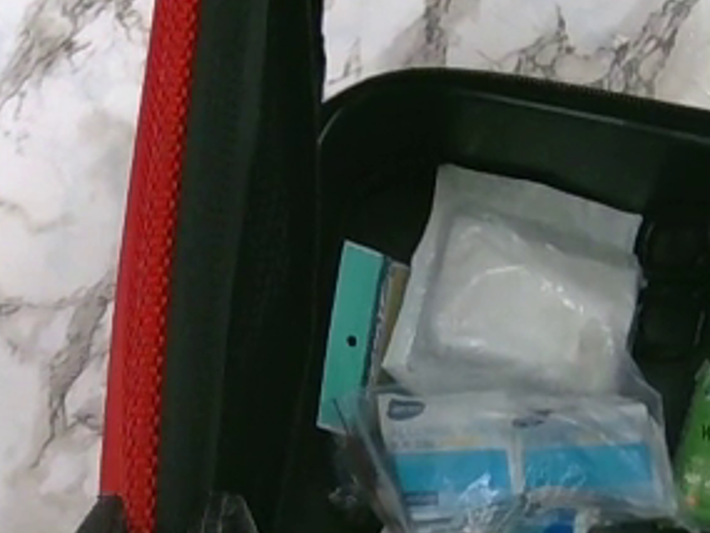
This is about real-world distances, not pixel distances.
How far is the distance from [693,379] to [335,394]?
5.57 inches

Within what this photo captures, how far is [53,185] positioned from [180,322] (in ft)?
1.23

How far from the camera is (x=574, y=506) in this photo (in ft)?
1.20

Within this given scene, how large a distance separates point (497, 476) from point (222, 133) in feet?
0.84

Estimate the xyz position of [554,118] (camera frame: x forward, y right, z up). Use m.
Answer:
(0.376, 0.070, 0.052)

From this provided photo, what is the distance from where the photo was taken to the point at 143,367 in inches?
4.98

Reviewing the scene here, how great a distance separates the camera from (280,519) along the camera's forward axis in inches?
15.64

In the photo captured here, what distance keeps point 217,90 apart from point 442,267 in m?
0.27

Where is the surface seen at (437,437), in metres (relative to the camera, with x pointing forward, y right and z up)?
(0.369, 0.030, -0.064)

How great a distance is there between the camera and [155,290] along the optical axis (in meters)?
0.13

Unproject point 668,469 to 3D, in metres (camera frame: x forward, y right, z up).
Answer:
(0.357, 0.110, -0.073)

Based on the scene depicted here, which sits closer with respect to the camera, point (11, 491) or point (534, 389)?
point (534, 389)

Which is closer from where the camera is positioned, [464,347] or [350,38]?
[464,347]

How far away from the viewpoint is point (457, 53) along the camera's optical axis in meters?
0.47

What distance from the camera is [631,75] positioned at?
18.13 inches

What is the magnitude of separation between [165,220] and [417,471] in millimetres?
254

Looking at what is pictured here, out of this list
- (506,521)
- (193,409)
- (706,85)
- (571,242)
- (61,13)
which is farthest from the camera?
(61,13)

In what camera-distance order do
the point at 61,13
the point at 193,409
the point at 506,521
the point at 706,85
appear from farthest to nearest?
the point at 61,13 → the point at 706,85 → the point at 506,521 → the point at 193,409

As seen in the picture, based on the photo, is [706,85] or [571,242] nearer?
[571,242]

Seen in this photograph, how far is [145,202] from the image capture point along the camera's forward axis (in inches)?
5.19

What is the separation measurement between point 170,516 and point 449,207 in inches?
12.29

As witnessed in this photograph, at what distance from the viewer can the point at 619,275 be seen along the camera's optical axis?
40.5cm

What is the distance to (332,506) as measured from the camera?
0.40 meters
